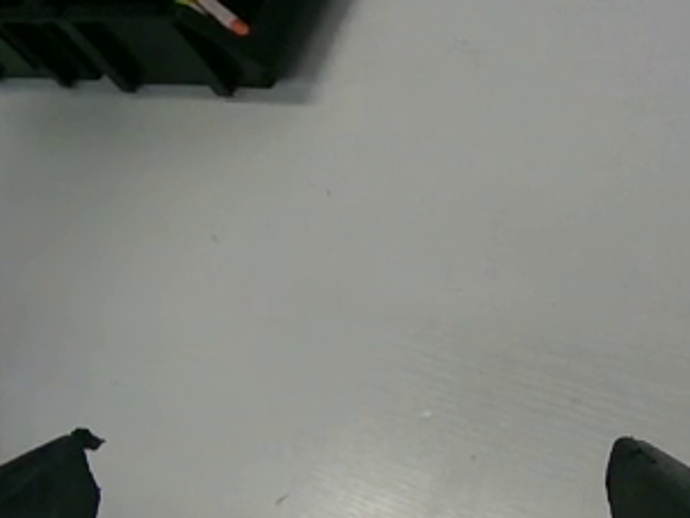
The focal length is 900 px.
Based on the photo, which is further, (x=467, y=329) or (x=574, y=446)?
(x=467, y=329)

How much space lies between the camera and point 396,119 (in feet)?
1.728

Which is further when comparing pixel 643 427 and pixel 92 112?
pixel 92 112

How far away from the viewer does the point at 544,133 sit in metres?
0.474

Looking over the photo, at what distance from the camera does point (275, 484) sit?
440mm

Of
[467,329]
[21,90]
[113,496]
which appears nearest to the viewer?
[467,329]

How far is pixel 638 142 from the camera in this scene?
0.444m

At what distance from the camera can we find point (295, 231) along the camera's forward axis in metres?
0.518

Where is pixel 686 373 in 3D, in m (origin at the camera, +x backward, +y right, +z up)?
(-0.375, 0.146, -0.049)

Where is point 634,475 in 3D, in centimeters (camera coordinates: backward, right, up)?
(-13.0, 4.3, -3.2)

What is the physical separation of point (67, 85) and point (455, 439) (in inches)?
17.01

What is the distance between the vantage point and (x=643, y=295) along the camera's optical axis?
40.3 centimetres

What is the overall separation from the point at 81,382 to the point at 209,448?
0.112 metres

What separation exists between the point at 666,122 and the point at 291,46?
0.257 metres

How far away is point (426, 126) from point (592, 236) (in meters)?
0.128

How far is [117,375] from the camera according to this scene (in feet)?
1.721

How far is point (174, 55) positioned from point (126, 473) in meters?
0.268

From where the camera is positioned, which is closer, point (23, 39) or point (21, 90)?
point (23, 39)

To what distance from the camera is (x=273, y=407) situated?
46.4 centimetres

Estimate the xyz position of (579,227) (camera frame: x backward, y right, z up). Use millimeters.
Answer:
(-435, 114, 15)

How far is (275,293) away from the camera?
50.2 cm

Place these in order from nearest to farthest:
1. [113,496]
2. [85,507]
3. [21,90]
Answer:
1. [85,507]
2. [113,496]
3. [21,90]

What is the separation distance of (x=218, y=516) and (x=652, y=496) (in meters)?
0.356
